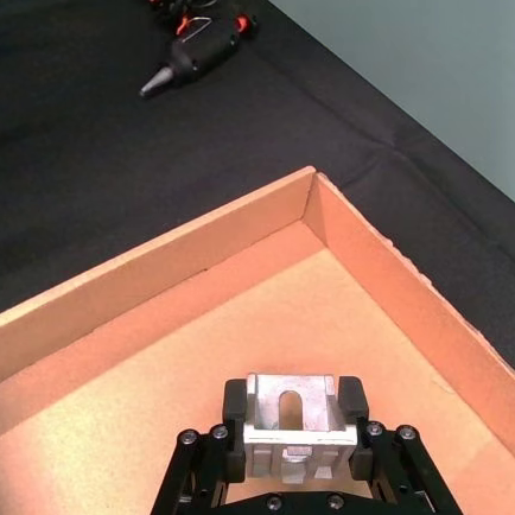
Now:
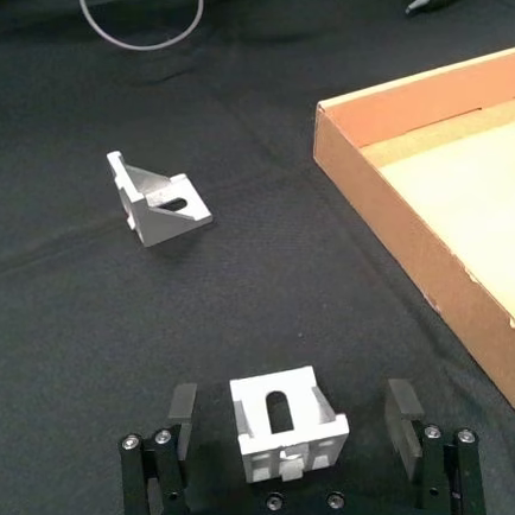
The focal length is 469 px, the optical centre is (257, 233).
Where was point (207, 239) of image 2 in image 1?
out of view
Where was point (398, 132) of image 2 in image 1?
[77, 334]
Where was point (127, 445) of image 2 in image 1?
on the gripper
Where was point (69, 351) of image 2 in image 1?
out of view
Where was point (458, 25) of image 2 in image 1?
[211, 109]
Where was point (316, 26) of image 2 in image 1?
[17, 121]
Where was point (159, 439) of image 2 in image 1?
on the gripper
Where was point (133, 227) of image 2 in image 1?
out of view
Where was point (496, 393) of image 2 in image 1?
out of view
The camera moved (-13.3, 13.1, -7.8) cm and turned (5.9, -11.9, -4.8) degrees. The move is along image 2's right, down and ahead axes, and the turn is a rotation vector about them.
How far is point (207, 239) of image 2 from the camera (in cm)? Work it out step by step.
Match in image 1: out of view, so can't triangulate
Depth by eye ≈ 24.9 cm
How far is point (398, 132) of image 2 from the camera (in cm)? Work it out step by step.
Match in image 1: (77, 334)
Lens distortion: small
Without the rotation = (77, 334) rotated by (-5.9, 11.9, 4.8) degrees = (169, 367)
Parallax in y = 367 − 132 = 235 px
Pixels from centre = 367 − 233 = 134 px
Depth = (focal length × move down − pixels from centre × move ahead) ÷ parallax = (469 × 13.1 − 134 × (-7.8)) ÷ 235 = (6143.9 − (-1045.2)) ÷ 235 = 7189.1 ÷ 235 = 30.6 cm
